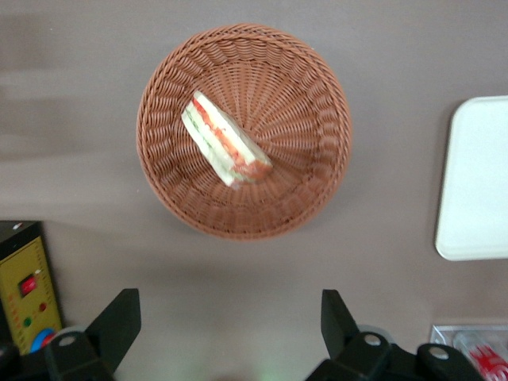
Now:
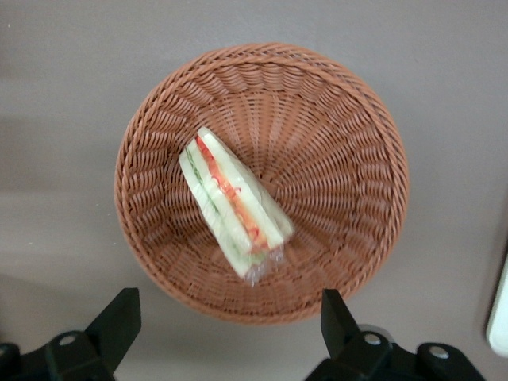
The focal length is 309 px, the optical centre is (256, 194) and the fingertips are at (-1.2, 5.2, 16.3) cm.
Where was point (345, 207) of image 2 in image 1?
[310, 146]
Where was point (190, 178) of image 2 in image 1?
[190, 128]
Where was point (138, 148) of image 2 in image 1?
[151, 109]
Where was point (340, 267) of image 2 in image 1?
[309, 192]
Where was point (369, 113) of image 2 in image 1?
[315, 69]
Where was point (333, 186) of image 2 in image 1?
[299, 130]
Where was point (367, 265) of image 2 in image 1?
[327, 187]
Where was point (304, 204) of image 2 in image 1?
[278, 145]
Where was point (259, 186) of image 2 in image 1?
[241, 131]
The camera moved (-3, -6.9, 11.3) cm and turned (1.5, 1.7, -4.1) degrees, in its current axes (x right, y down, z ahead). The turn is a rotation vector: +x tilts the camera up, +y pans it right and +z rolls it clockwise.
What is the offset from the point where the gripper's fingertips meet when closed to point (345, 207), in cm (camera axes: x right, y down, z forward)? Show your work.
Match in image 1: (310, 146)
Lens distortion: small
Without the rotation = (310, 146) rotated by (-1.5, -1.7, 4.1) degrees = (303, 158)
Shift in y = 158 − 207 = -49 px
Pixels from centre = 158 − 194 = -36 px
Depth = (focal length × move down − pixels from centre × move ahead) ÷ shift = (309 × (-6.9) − (-36) × 11.3) ÷ (-49) = (-2132.1 − (-406.8)) ÷ (-49) = -1725.3 ÷ (-49) = 35.2 cm
Right of the camera = (x − centre x) × depth ÷ focal length = (345 − 256) × 35.2 ÷ 309 = 10.1 cm
Down from the camera = (y − centre y) × depth ÷ focal length = (207 − 194) × 35.2 ÷ 309 = 1.5 cm
From the fingertips = (right, down, depth) − fingertips = (10.1, 1.5, 35.2) − (-1.2, 5.2, 16.3) = (11.3, -3.7, 18.9) cm
Between the fingers? no
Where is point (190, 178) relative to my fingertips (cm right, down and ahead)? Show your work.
Match in image 1: (190, 128)
Lens distortion: small
Without the rotation = (190, 128) rotated by (-1.5, -1.7, 4.1) degrees = (185, 131)
Shift in y = 131 − 178 = -47 px
Pixels from centre = 131 − 194 = -63 px
Depth = (focal length × move down − pixels from centre × move ahead) ÷ shift = (309 × (-6.9) − (-63) × 11.3) ÷ (-47) = (-2132.1 − (-711.9)) ÷ (-47) = -1420.2 ÷ (-47) = 30.2 cm
Right of the camera = (x − centre x) × depth ÷ focal length = (190 − 256) × 30.2 ÷ 309 = -6.5 cm
Down from the camera = (y − centre y) × depth ÷ focal length = (178 − 194) × 30.2 ÷ 309 = -1.6 cm
From the fingertips = (right, down, depth) − fingertips = (-6.5, -1.6, 30.2) − (-1.2, 5.2, 16.3) = (-5.3, -6.8, 13.9) cm
Between the fingers? no
